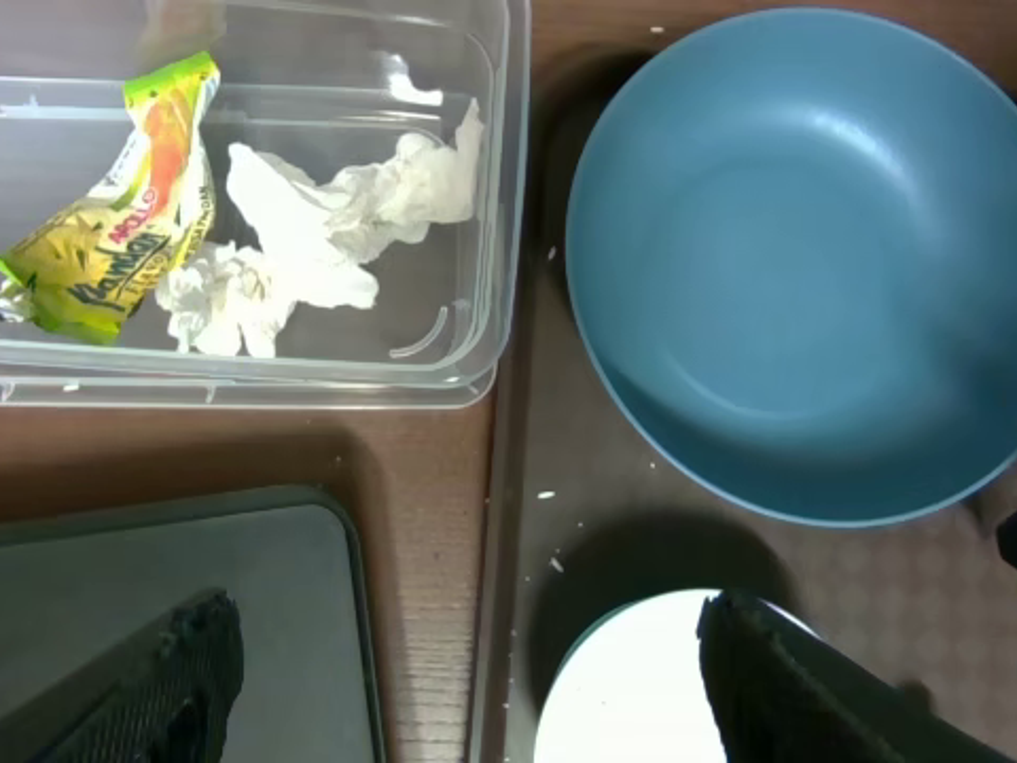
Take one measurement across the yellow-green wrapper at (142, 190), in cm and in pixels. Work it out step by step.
True span ≈ 10.2 cm
Edge pixels: (38, 325), (209, 105)
Span in pixels = √((209 - 38)² + (325 - 105)²) = 279 px
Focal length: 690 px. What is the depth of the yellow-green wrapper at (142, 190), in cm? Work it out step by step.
Distance from the camera = focal length × true span / span in pixels = 690 × 10.2 / 279 = 25.2 cm
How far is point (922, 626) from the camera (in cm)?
29.0
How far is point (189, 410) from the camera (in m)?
0.292
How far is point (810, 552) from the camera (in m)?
0.292
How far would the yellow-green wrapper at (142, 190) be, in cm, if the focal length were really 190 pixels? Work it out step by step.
Distance from the camera = focal length × true span / span in pixels = 190 × 10.2 / 279 = 6.9 cm
